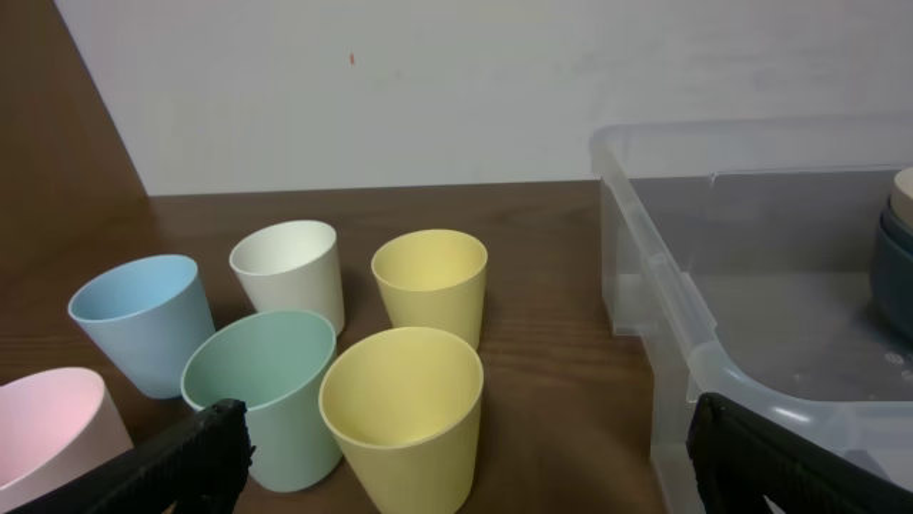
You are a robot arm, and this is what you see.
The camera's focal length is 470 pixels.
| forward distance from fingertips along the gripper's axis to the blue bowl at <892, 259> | 0.18 metres |
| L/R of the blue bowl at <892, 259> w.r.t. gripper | right |
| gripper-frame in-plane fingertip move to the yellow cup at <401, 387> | left 0.03 metres and down 0.10 metres |
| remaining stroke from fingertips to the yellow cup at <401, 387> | 0.13 metres |
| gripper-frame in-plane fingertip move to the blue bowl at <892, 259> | right 0.27 metres and down 0.05 metres |
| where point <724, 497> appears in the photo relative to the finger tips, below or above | below |
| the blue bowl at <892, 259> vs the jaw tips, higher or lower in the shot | higher |
